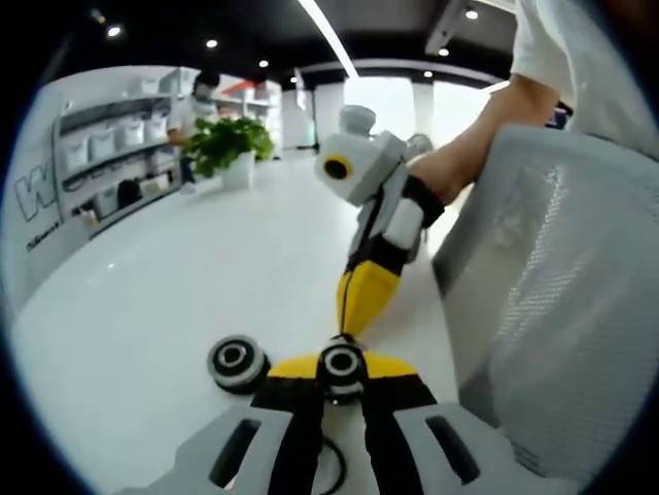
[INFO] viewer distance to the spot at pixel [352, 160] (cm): 17.4
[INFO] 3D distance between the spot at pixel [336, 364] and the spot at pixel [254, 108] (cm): 442.9
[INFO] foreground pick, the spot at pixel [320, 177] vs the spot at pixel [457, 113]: spot at pixel [320, 177]
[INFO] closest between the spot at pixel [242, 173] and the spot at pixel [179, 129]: spot at pixel [242, 173]
